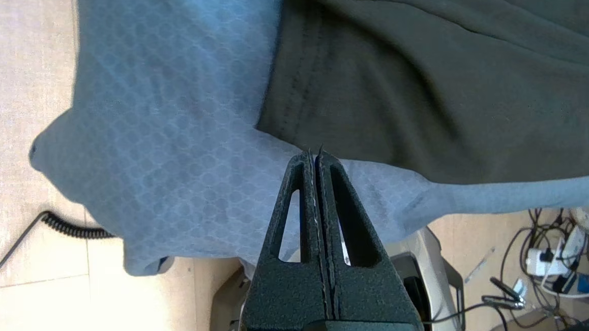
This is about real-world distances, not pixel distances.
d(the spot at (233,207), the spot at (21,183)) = 23.3 inches.
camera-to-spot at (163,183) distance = 6.7 inches.
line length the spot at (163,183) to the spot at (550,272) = 56.1 inches.
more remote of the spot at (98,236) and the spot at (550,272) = The spot at (550,272).
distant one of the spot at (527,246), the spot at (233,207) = The spot at (527,246).
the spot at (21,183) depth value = 22.2 inches.
